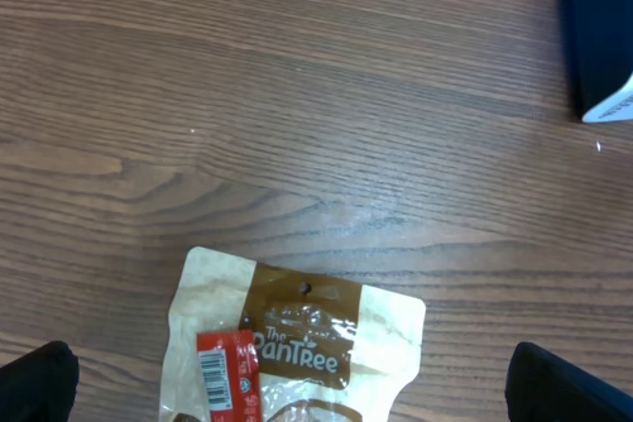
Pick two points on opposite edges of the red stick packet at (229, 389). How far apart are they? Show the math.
Physical size ≈ 2.8 cm
Opposite edges: (207, 392), (258, 387)
Size in the image = sqrt((258 - 207)^2 + (392 - 387)^2) = 51 px
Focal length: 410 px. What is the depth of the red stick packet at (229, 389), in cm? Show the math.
Distance = focal length * physical size / size in the image = 410 * 2.8 / 51 = 22.5 cm
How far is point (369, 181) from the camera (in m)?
0.271
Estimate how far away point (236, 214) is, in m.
0.267
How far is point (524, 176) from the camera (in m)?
0.274
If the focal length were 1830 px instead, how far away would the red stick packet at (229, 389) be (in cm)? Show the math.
Distance = focal length * physical size / size in the image = 1830 * 2.8 / 51 = 100.5 cm
